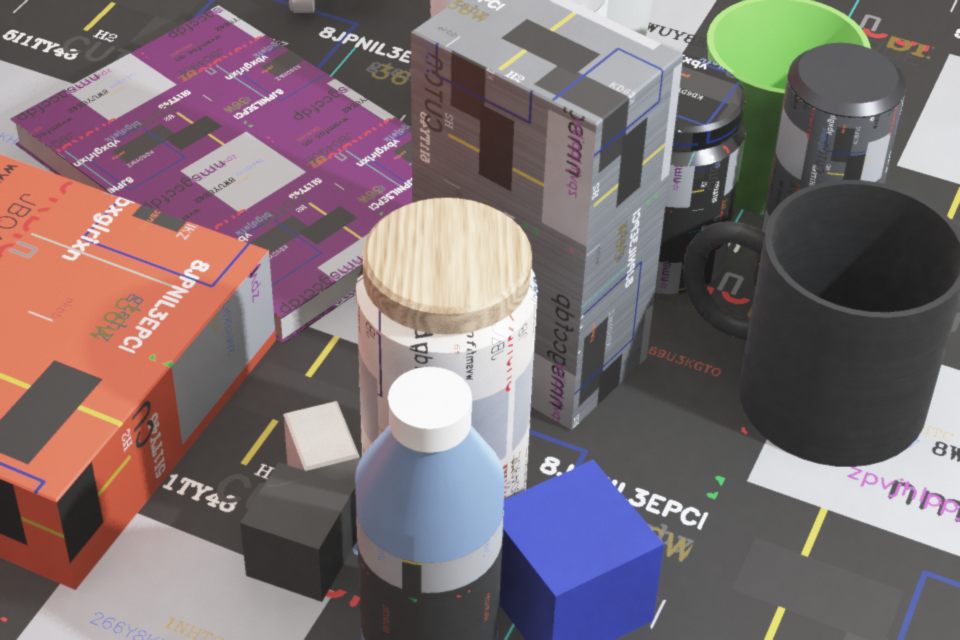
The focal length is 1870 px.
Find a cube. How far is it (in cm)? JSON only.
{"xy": [577, 560], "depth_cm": 74.8}
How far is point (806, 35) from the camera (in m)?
0.969
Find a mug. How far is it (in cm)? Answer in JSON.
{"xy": [829, 352], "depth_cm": 80.7}
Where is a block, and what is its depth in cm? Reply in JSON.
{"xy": [321, 443], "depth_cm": 81.0}
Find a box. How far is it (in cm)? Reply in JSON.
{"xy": [558, 167], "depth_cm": 76.8}
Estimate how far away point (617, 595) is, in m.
0.761
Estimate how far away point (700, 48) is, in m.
1.078
